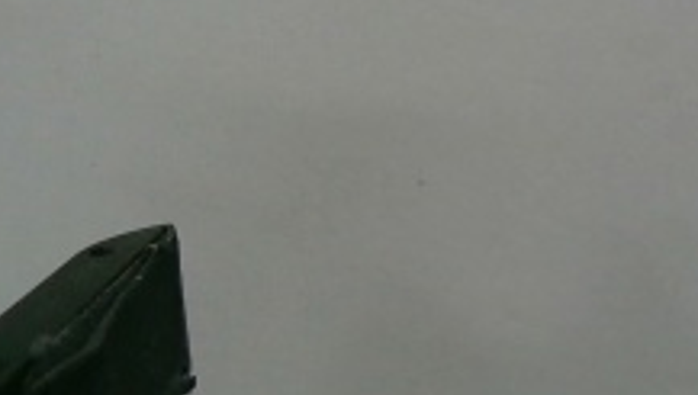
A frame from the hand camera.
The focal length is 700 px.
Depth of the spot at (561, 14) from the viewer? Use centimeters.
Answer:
About 20.1 centimeters.
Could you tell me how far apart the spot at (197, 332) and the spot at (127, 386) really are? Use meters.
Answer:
About 0.069 meters.
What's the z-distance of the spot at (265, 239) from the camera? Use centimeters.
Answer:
About 16.1 centimeters.
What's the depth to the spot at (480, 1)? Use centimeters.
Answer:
About 20.5 centimeters.
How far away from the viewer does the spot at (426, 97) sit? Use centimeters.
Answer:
About 18.3 centimeters.
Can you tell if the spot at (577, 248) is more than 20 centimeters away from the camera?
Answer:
No.
